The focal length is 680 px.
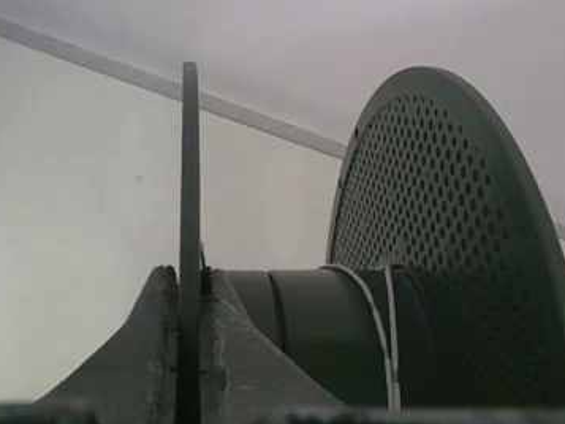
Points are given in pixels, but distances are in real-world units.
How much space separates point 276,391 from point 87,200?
1.767 ft

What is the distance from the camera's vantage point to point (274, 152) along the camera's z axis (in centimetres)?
72.7

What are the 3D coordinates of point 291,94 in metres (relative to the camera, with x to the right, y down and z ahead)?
(0.008, -0.125, 0.725)

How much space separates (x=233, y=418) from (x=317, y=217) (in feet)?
2.12

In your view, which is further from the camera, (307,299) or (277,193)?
(277,193)

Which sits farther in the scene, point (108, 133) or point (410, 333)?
point (108, 133)

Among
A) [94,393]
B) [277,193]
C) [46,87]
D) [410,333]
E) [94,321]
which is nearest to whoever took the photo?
[94,393]

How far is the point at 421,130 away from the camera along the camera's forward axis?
183 mm

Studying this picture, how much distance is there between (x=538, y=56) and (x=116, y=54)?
0.41 m

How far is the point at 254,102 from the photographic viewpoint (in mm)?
738

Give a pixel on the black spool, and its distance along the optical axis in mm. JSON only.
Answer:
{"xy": [459, 249], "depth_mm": 159}

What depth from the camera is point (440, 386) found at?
16.4 cm

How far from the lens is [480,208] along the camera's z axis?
15.2 cm

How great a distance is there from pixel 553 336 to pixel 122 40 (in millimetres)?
606

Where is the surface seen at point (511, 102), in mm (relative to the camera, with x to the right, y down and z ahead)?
(230, -112, 721)

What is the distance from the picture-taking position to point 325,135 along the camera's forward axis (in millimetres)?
779

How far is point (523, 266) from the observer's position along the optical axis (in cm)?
13.7

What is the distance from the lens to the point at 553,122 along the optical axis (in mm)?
744
